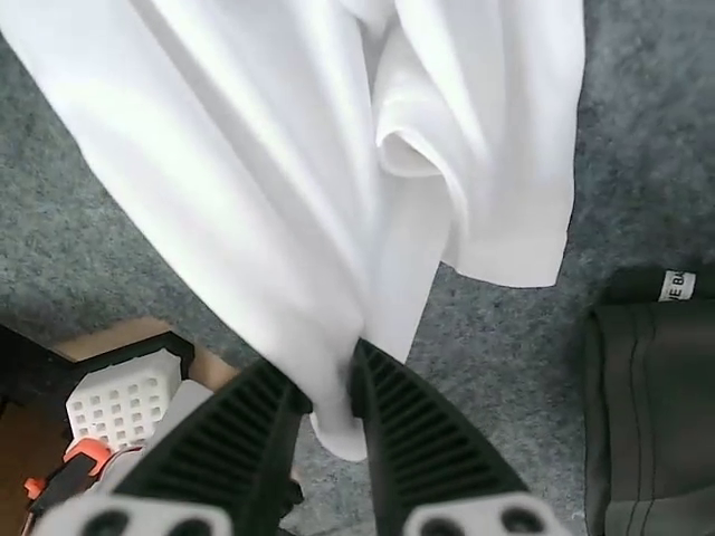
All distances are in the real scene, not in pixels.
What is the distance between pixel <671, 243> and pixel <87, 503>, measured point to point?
roughly 202 mm
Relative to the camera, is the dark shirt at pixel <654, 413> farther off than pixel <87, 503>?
yes
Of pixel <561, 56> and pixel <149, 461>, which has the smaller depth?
The closer one is pixel <149, 461>.
